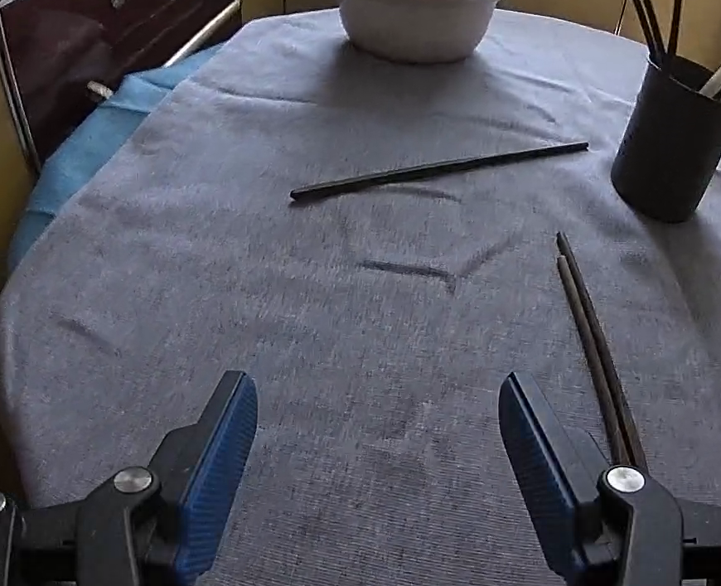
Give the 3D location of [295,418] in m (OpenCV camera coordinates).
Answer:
(-0.028, 0.054, 0.211)

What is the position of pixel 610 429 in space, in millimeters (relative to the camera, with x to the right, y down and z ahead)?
(113, 65, 208)

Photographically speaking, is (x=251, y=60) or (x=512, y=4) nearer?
(x=251, y=60)

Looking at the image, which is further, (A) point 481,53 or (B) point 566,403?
(A) point 481,53

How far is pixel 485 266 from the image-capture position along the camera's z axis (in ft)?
0.914

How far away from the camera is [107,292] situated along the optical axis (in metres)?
0.250

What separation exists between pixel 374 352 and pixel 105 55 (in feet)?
1.268

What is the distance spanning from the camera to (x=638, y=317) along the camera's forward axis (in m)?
0.257

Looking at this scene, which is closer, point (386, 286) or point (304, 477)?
point (304, 477)

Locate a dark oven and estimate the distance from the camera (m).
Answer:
(127, 31), 0.426 m

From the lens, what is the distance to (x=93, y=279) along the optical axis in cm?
25.5

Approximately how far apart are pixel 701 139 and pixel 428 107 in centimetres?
22.2

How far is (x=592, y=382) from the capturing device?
22.8cm

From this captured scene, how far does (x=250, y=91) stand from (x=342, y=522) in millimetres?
356

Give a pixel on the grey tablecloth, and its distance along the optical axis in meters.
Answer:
(375, 346), 0.239 meters

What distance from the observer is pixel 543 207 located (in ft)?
1.047

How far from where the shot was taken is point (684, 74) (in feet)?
0.969

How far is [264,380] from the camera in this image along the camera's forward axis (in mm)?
223

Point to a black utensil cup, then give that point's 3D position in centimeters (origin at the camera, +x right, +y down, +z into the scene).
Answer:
(678, 135), at (20.9, -10.0, 27.5)

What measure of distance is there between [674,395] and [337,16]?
1.832 feet
